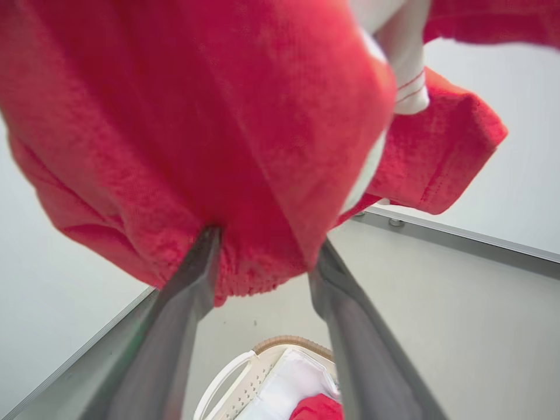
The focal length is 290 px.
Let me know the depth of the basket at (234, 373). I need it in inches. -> approximately 15.3 in
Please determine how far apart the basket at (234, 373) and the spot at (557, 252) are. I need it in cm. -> approximately 61.3 cm
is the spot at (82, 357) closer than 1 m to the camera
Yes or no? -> yes
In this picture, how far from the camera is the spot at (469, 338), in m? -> approximately 0.532 m
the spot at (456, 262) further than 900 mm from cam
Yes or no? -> no
